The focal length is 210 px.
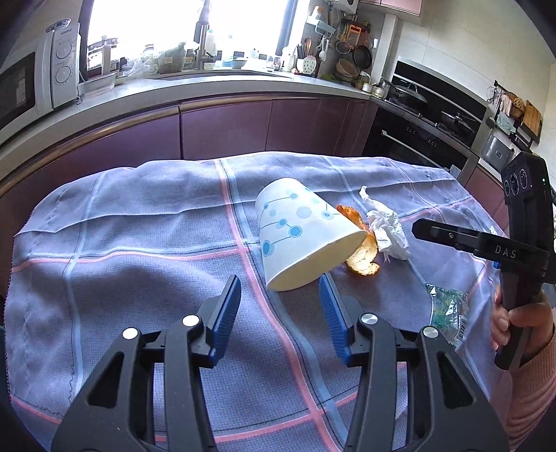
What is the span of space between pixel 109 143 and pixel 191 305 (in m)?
0.43

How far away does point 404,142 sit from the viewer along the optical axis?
125.6 centimetres

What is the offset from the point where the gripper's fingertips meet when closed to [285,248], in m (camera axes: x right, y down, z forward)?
(0.003, -0.017, 0.022)

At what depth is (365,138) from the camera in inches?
55.33

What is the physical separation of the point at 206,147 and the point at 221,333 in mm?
577

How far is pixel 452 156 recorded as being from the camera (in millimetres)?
1064

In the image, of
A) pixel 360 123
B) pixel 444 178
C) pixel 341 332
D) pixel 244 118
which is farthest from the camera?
pixel 360 123

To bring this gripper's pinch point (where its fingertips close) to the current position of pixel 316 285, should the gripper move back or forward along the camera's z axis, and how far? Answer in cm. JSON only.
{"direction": "forward", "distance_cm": 4.4}

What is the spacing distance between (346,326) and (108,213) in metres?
0.23

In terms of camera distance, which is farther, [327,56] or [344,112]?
[327,56]

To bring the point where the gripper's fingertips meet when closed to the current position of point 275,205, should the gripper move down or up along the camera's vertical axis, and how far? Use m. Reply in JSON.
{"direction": "up", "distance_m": 0.050}

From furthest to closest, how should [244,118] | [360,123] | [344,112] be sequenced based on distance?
[360,123]
[344,112]
[244,118]

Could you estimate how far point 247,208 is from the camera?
0.23 m

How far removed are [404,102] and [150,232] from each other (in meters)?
1.71

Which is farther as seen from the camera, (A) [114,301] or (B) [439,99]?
(B) [439,99]

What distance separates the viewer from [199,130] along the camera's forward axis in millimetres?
507

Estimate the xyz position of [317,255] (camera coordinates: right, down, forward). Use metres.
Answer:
(0.025, 0.021, 0.145)

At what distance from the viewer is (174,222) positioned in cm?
19.1

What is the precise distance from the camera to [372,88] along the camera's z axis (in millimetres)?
1427

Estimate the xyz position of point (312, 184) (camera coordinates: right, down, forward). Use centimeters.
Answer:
(4.2, -5.2, 27.5)

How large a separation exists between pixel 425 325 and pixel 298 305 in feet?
0.42

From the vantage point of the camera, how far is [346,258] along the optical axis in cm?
17.4

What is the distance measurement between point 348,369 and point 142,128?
1.788 ft

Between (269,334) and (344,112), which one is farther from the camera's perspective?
(344,112)

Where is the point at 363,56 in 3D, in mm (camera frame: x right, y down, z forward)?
(747, -1524, 1384)

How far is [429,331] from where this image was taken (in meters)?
0.06

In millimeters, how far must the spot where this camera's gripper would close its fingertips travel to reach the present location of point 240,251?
67
